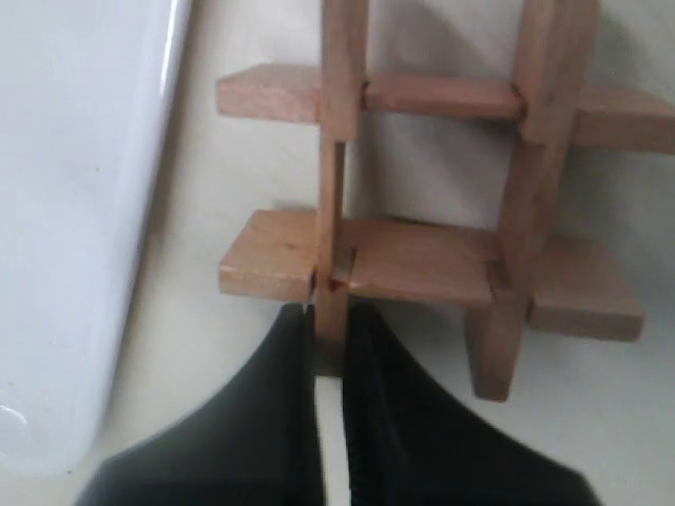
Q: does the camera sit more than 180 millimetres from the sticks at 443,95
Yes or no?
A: No
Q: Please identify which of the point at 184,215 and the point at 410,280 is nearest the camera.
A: The point at 410,280, I think.
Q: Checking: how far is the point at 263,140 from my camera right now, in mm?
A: The camera is 121 millimetres from the point at 263,140.
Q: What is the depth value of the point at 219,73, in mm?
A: The depth is 118 millimetres.
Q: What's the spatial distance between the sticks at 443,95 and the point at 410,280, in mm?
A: That's roughly 34 millimetres.
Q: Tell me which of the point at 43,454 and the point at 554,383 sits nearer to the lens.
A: The point at 554,383 is closer.
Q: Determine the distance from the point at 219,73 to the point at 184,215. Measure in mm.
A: 37 millimetres
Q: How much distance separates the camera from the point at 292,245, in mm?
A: The camera is 108 millimetres from the point at 292,245.
